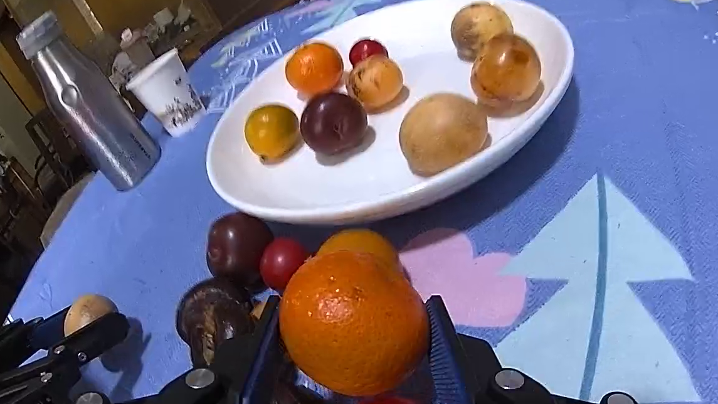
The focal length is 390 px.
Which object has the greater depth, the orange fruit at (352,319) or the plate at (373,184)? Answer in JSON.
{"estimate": "plate"}

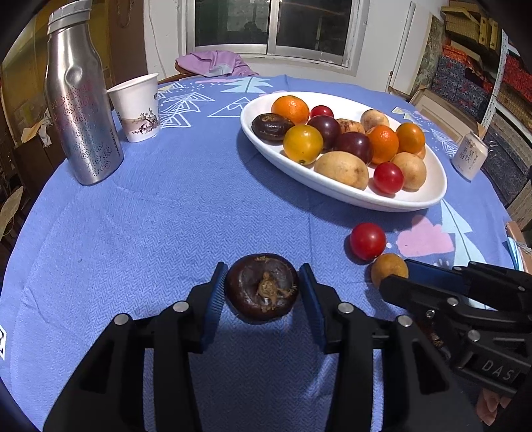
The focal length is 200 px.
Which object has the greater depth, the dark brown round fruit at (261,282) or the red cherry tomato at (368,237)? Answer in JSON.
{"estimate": "red cherry tomato"}

